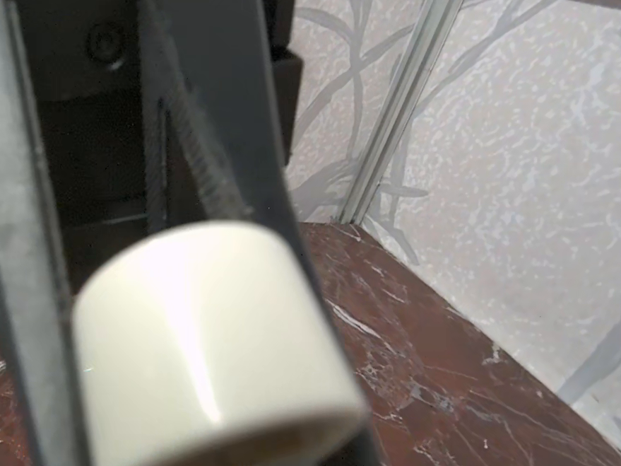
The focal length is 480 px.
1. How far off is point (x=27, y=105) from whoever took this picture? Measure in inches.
2.3 inches
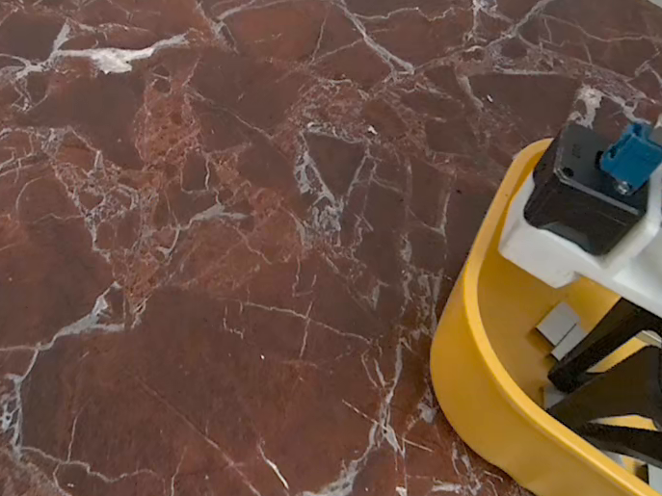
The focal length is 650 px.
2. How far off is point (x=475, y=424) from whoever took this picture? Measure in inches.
11.6 inches
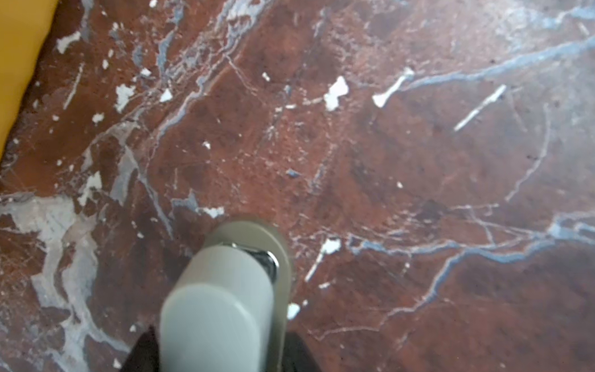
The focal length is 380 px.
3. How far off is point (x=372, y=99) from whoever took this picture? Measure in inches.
4.3 inches
